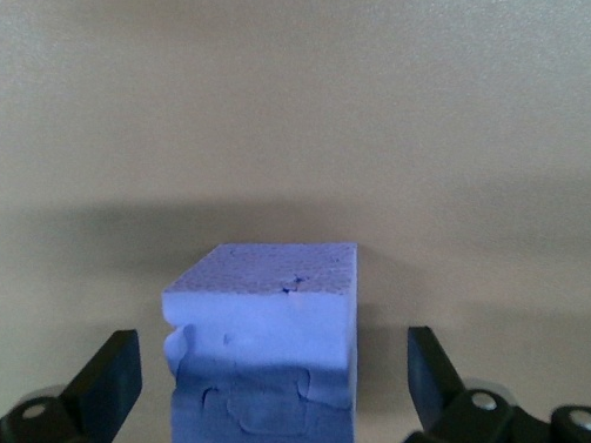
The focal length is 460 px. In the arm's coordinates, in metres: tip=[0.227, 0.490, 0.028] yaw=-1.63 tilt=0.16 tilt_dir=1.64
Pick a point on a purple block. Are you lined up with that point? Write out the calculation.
Purple block: pixel (262, 339)
Going straight down, the gripper lands at: (274, 335)
Error right in the picture: about 0.005 m (measured parallel to the ground, though from here the point appears left of the landing spot)
Error up in the picture: about 0.017 m
Picture right, in the arm's axes = (cos(yaw), sin(yaw)) = (cos(-1.63), sin(-1.63)) = (-0.059, -0.998)
Picture up, in the arm's axes = (-sin(yaw), cos(yaw)) = (0.998, -0.059)
Move = error right * picture right + error up * picture up = 0.005 * (-0.059, -0.998) + 0.017 * (0.998, -0.059) = (0.017, -0.006) m
New position = tip + move = (0.227, 0.490) + (0.017, -0.006) = (0.244, 0.484) m
Length of the move = sqrt(0.017^2 + (-0.006)^2) = 0.018 m
Lined up (within 0.02 m)? 0.018 < 0.02, so yes
